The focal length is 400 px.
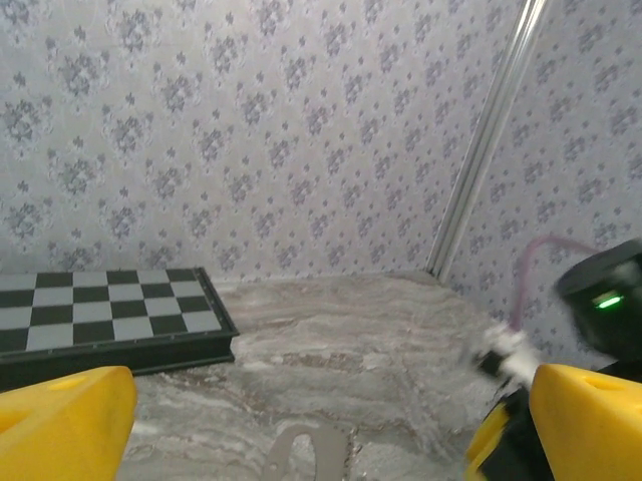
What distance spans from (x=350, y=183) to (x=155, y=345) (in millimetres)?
468

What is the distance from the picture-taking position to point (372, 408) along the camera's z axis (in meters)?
0.49

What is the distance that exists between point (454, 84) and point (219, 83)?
0.49 meters

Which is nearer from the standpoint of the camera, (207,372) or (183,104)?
(207,372)

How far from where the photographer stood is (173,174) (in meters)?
0.59

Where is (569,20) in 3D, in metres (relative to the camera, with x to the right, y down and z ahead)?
(0.473, -0.430, 0.757)

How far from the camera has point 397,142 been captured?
79.4 centimetres

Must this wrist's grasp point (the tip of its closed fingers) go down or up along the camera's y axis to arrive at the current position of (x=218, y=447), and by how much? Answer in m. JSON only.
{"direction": "down", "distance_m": 0.170}

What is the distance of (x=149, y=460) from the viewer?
35.8cm

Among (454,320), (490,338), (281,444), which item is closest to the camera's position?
(490,338)

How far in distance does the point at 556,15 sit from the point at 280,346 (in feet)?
2.71

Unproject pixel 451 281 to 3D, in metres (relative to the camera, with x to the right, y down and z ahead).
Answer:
(0.317, 0.100, 0.989)

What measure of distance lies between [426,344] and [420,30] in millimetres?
559

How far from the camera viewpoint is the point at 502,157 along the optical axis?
2.871 feet

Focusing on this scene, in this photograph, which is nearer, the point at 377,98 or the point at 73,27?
the point at 73,27

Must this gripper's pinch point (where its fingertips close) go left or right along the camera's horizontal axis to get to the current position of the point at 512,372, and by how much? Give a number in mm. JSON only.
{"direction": "right", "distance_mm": 140}

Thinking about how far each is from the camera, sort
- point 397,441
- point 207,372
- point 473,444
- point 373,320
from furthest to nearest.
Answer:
point 373,320 > point 207,372 > point 397,441 > point 473,444

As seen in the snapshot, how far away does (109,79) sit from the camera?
50.1 centimetres

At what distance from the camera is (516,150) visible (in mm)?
849

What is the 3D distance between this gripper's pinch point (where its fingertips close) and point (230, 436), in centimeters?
36.5

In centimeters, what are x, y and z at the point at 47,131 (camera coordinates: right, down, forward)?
(-34.9, -13.7, 48.9)

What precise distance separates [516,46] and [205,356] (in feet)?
2.79

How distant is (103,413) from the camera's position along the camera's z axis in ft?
0.27

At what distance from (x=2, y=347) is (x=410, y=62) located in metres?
0.73

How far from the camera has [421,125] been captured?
0.81 meters

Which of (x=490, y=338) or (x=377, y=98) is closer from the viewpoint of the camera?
(x=490, y=338)

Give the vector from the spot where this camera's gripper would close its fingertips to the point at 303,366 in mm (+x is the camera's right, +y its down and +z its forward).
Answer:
(-32, 134, 437)
